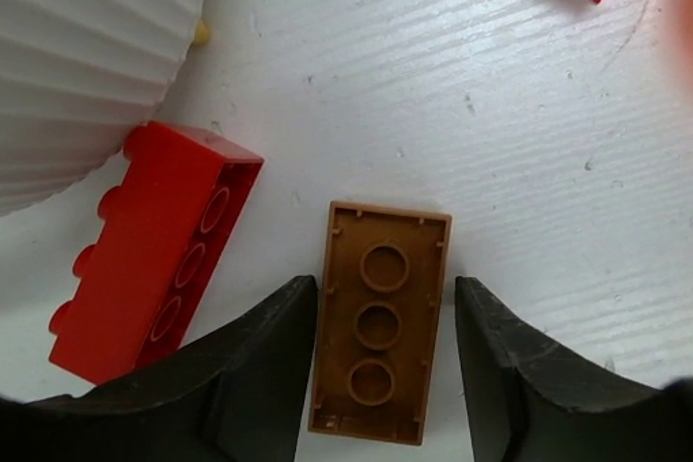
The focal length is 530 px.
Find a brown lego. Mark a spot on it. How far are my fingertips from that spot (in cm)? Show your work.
Where the fingertips would meet: pixel (380, 288), depth ≈ 14.9 cm
Brown lego: pixel (385, 253), depth ≈ 14.5 cm
Ahead = object depth - fingertip depth = 14.5 - 14.9 = -0.4 cm
Right of the fingertips ≈ 0.1 cm
Down from the fingertips ≈ -1.0 cm
Straight-line distance = √(ahead² + right² + down²) = √((-0.4)² + 0.1² + (-1.0)²) = 1.1 cm
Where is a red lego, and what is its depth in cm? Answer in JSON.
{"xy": [170, 216], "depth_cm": 12.1}
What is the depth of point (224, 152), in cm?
12.5
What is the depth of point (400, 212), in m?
0.14
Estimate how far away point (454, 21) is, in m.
0.14
